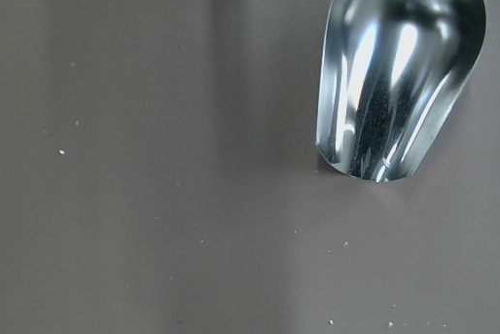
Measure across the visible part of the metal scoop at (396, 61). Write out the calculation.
Physical size ≈ 9.3 cm
Opposite edges: (323, 47), (468, 76)
Size in the image = √((468 - 323)² + (76 - 47)²) = 148 px
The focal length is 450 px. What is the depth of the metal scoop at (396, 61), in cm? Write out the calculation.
Depth = focal length × physical size / size in the image = 450 × 9.3 / 148 = 28.3 cm
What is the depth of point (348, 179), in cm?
31.3
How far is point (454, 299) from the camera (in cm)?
30.8
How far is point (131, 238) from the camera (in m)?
0.318
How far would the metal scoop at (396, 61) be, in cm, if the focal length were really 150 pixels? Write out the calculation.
Depth = focal length × physical size / size in the image = 150 × 9.3 / 148 = 9.4 cm
